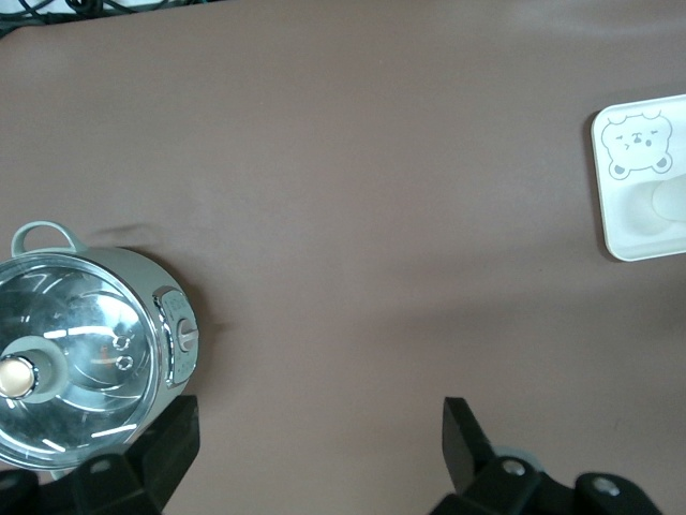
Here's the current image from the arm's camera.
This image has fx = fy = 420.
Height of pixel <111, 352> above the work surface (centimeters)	7
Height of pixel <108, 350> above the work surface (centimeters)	7
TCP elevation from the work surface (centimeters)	43
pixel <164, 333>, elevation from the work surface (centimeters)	12
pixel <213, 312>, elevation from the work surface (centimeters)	0
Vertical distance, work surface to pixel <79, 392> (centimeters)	8
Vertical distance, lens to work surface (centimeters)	59
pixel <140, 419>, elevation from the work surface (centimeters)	13
